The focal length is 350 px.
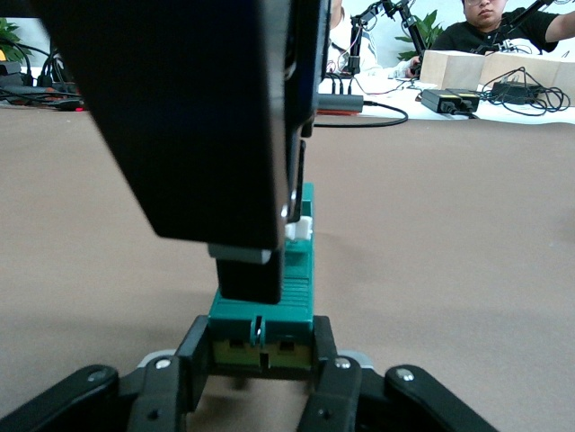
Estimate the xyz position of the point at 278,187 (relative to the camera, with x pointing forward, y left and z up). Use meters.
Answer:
(0.075, 0.002, 0.007)

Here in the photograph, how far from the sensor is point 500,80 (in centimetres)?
82.4

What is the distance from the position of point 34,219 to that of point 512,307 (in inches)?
13.22

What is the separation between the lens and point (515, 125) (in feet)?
1.878

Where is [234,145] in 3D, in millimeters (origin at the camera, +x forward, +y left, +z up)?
(66, 11, 14)

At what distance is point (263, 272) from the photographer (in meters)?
0.112

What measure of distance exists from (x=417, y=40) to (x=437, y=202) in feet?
3.371

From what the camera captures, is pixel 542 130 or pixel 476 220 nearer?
pixel 476 220

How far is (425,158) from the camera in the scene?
1.353 feet

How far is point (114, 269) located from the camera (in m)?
0.216

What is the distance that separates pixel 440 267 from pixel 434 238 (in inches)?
1.46

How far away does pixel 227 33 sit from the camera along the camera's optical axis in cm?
5.3

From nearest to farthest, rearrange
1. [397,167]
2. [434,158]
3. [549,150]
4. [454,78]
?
[397,167], [434,158], [549,150], [454,78]

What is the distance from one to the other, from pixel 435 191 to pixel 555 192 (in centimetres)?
11.7

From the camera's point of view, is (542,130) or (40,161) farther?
(542,130)

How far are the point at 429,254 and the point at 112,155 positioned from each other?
0.214 meters

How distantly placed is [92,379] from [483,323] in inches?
6.99

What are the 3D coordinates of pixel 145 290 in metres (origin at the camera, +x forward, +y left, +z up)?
(0.200, 0.083, -0.040)

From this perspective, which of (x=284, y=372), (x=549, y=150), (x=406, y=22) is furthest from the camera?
(x=406, y=22)

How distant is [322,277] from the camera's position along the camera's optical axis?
0.212 metres

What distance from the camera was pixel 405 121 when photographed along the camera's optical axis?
574 millimetres

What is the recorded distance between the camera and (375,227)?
10.49 inches

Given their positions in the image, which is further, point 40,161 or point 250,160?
point 40,161
